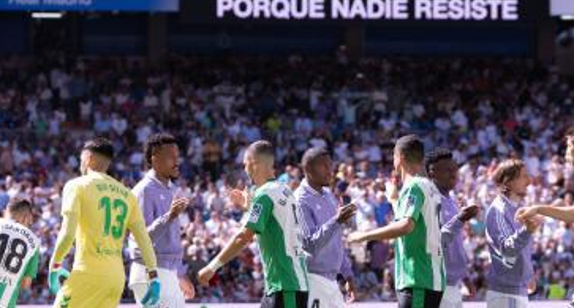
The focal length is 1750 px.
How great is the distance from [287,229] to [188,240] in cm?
2357

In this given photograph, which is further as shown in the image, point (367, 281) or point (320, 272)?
point (367, 281)

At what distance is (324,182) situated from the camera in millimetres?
16109

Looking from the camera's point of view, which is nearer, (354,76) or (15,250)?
(15,250)

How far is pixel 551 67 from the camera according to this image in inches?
2121

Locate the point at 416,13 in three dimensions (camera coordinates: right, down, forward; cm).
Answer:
(356, -386, 4798)

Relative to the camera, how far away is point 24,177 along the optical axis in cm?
4245

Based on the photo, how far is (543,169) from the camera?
150 ft

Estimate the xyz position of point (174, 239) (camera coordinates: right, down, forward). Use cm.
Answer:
(-103, 79, 1617)

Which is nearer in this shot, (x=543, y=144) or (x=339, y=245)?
(x=339, y=245)

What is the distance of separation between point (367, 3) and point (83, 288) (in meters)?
33.7

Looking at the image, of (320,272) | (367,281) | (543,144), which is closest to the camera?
(320,272)

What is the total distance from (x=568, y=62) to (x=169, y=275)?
1581 inches

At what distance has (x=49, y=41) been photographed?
5140 centimetres

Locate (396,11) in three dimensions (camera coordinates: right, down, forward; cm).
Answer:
(299, -391, 4803)

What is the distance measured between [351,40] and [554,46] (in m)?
6.56

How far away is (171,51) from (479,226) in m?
15.1

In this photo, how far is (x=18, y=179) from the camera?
42487 mm

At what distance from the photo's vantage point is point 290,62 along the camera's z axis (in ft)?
170

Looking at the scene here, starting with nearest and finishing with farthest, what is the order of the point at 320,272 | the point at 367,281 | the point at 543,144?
the point at 320,272 → the point at 367,281 → the point at 543,144

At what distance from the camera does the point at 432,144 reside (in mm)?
47519

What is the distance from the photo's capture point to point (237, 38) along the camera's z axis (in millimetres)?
52821

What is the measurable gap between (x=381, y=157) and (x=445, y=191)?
29.6 metres
